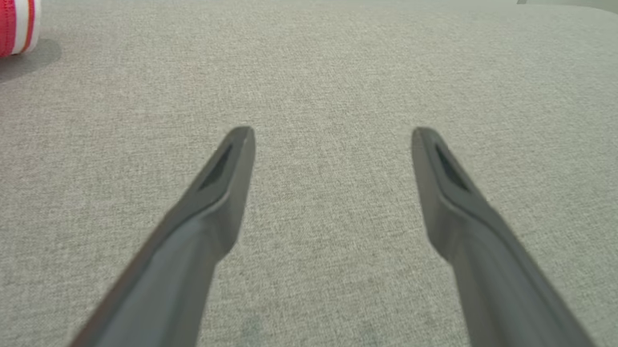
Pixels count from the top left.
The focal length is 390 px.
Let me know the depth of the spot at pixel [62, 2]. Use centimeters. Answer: 31.0 centimetres
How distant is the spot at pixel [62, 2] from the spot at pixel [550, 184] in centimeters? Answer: 39.0 centimetres
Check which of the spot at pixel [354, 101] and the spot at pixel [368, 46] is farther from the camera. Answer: the spot at pixel [368, 46]
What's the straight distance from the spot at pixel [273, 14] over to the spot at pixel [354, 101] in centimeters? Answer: 14.7 centimetres
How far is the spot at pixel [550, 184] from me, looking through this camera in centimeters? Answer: 23.4 centimetres
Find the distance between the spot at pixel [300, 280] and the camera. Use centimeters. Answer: 17.6 centimetres
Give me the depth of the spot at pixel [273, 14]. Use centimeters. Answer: 34.5 centimetres
